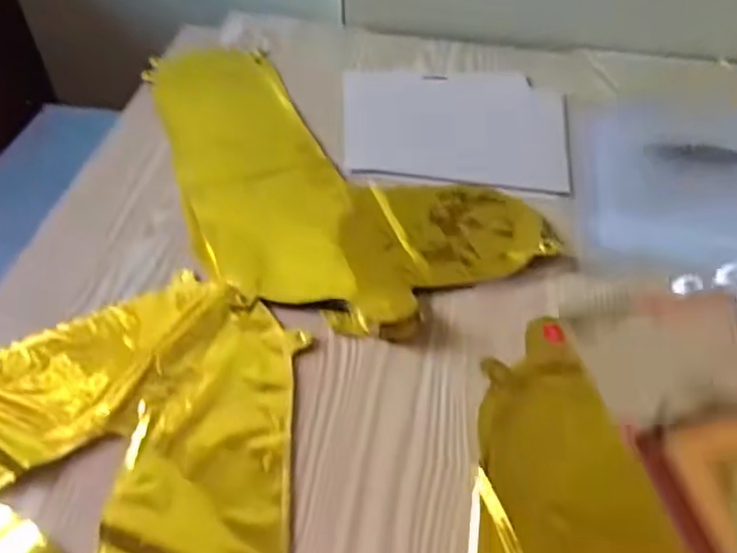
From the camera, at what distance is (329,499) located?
0.355 metres

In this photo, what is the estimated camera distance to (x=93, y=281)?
47.1 cm

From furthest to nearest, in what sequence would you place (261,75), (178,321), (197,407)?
(261,75), (178,321), (197,407)

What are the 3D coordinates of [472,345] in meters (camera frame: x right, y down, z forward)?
(0.071, 0.047, 0.430)

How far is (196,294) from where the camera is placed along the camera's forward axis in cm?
45.6

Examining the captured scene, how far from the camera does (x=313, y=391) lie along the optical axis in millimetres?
402

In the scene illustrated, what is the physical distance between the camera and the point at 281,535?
13.28 inches

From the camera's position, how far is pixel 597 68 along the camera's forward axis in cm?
69.4

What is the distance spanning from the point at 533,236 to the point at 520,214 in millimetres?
25

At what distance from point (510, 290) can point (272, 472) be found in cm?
21.5

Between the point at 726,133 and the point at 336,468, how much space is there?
51.3 cm

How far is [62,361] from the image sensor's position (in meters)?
0.433

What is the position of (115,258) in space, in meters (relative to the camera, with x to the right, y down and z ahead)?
(-0.195, -0.014, 0.484)

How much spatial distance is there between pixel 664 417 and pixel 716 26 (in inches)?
26.77

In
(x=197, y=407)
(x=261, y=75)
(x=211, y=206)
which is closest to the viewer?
(x=197, y=407)

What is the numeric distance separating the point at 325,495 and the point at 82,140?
495 mm

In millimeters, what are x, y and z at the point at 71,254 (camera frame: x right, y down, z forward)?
(-227, -17, 482)

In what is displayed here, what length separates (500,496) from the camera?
0.346 meters

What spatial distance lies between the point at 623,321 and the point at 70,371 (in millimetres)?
359

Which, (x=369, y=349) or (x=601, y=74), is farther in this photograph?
(x=601, y=74)

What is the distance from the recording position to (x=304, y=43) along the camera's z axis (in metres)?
0.734

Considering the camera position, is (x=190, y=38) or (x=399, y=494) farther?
(x=190, y=38)
